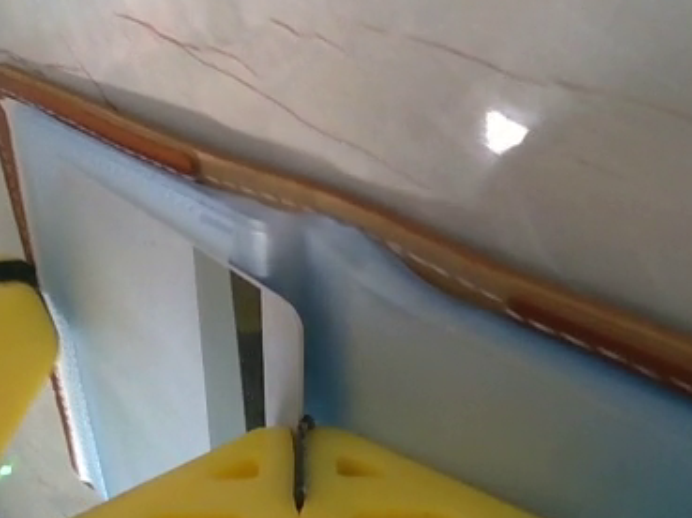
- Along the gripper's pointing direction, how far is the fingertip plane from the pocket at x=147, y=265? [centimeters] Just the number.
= 2.8
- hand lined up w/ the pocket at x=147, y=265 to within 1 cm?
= No
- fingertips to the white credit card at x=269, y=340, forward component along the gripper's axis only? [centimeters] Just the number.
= 0.8
